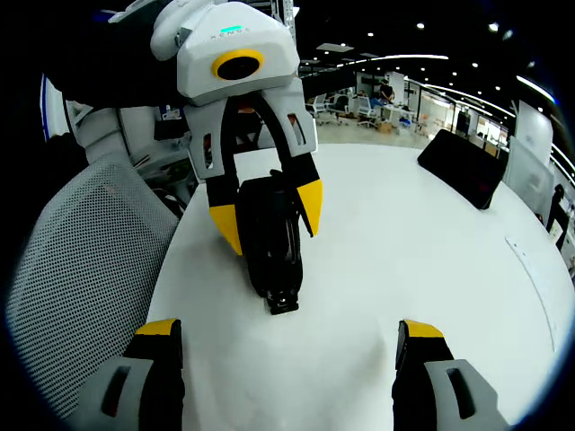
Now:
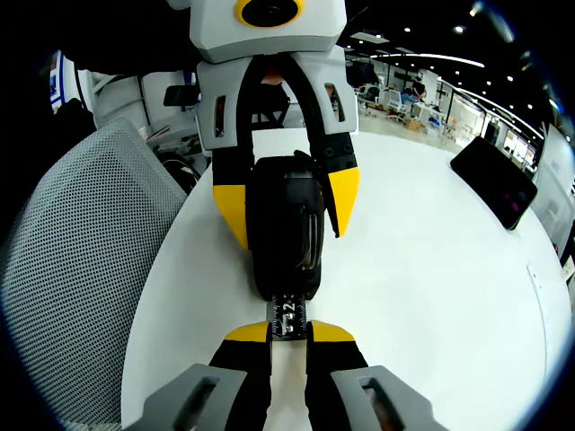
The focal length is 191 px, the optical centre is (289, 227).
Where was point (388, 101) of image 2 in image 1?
[358, 107]
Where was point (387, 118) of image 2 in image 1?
[358, 125]
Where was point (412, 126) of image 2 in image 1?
[384, 129]
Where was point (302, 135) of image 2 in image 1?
[274, 156]
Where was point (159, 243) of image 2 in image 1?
[159, 264]
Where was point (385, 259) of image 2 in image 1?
[360, 251]
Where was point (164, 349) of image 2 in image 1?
hidden
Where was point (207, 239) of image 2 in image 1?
[203, 254]
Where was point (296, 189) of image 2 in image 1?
[274, 202]
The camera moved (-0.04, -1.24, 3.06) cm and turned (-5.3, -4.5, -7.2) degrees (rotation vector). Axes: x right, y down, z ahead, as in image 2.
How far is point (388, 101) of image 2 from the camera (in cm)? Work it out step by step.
In image 1: (358, 107)
Lens distortion: too large to triangulate
Estimated depth ≈ 321.3 cm
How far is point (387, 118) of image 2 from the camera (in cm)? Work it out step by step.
In image 1: (358, 125)
Lens distortion: too large to triangulate
Estimated depth ≈ 328.8 cm
